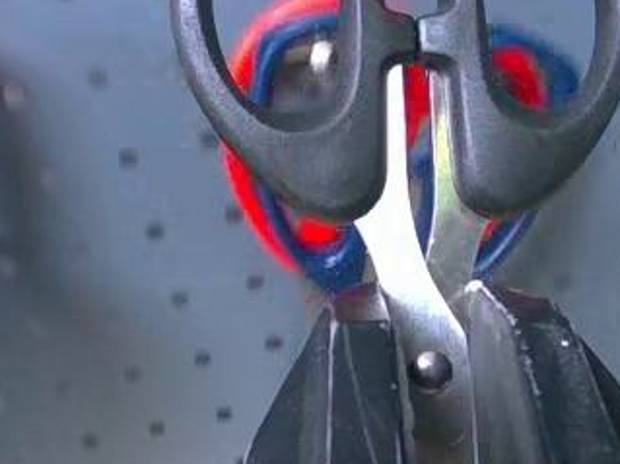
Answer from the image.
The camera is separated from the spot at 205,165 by 22.3 cm.
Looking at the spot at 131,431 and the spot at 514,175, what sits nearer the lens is the spot at 514,175.
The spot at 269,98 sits 19.8 cm from the camera.
